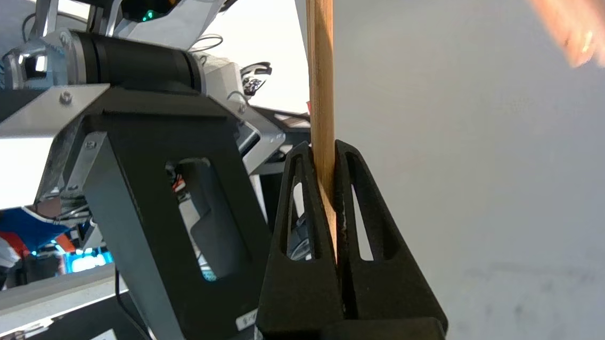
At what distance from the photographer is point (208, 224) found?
1.374 ft

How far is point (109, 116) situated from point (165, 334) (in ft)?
0.745

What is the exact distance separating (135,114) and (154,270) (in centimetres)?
17.1

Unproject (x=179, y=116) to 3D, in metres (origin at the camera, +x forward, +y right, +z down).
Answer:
(0.411, -0.148, -0.064)

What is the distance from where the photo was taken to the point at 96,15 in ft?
2.011

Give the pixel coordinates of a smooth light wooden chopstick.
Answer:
(320, 84)

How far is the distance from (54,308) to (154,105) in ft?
3.006

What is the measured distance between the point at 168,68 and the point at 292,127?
198 millimetres

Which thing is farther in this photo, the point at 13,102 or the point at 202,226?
the point at 202,226

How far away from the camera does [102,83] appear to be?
0.388 m

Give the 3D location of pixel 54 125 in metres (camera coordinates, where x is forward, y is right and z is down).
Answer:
(0.313, -0.232, -0.042)

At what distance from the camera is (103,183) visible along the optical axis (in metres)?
0.373

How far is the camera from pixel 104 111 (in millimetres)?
350

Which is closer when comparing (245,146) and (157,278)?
(157,278)

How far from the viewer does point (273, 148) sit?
54.8cm

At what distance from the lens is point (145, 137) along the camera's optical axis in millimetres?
371

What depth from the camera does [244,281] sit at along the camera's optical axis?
0.361 metres
